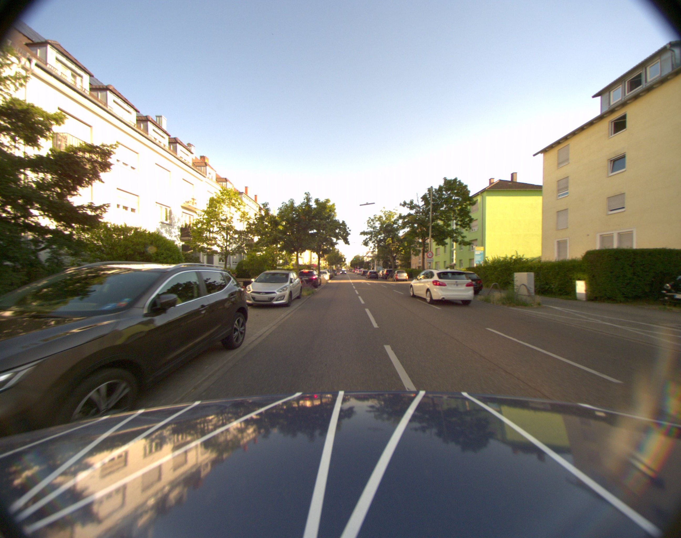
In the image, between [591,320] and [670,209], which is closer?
[591,320]

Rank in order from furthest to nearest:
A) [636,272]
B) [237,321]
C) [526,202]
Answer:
1. [526,202]
2. [636,272]
3. [237,321]

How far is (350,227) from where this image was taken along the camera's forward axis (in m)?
27.0

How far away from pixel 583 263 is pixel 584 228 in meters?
11.4

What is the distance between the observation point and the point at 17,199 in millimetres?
5148

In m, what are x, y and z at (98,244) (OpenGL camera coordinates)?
(-11.12, 1.24, -10.92)

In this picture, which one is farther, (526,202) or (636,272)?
(526,202)

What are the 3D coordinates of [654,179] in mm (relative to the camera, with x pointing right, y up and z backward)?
(18726, 5554, -14341)

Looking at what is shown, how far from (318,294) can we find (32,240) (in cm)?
1236

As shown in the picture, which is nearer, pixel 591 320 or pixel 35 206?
pixel 35 206

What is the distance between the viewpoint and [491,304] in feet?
36.1

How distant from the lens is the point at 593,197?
17878 mm

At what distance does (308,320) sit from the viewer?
312 inches

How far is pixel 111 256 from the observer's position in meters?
10.6

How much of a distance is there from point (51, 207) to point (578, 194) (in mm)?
29527

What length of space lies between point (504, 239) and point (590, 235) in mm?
13202

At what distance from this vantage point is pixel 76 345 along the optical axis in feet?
6.55

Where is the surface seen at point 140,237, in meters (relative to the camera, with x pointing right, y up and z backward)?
(-10.51, 1.76, -12.48)

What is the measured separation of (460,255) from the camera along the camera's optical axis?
38.0 metres

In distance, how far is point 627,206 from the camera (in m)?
15.7

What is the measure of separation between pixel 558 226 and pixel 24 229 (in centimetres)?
3090

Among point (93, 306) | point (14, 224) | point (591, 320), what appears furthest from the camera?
point (591, 320)

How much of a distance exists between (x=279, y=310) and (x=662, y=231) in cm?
2197
